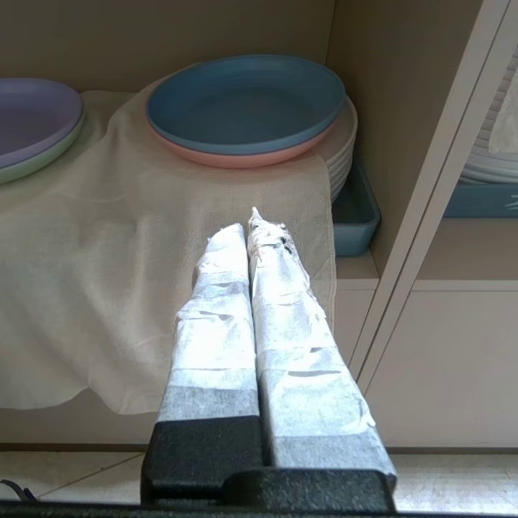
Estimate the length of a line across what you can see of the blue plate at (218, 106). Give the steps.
True size ≈ 19.0 cm
Opposite edges: (147, 111), (344, 98)
Size in pixels = √((344 - 147)² + (111 - 98)²) = 197 px
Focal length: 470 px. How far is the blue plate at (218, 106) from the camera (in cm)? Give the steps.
Distance = focal length · true size / size in pixels = 470 · 19.0 / 197 = 45.3 cm
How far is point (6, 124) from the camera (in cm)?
49.5
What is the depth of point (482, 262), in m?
0.458
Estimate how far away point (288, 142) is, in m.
0.392
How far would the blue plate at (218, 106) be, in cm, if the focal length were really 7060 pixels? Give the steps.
Distance = focal length · true size / size in pixels = 7060 · 19.0 / 197 = 680.9 cm
